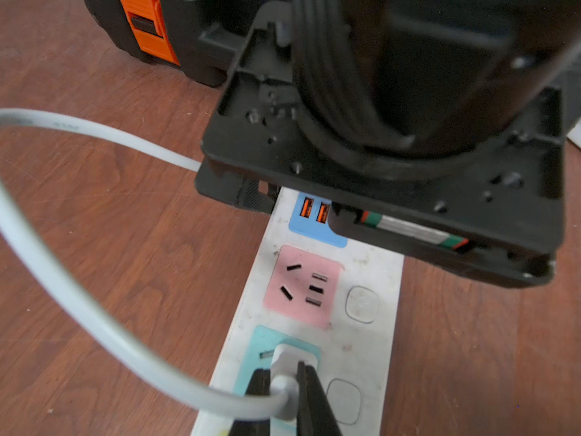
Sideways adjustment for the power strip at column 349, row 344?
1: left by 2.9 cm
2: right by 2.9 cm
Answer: 2
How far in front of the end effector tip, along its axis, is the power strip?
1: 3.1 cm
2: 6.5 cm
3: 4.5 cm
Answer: 1
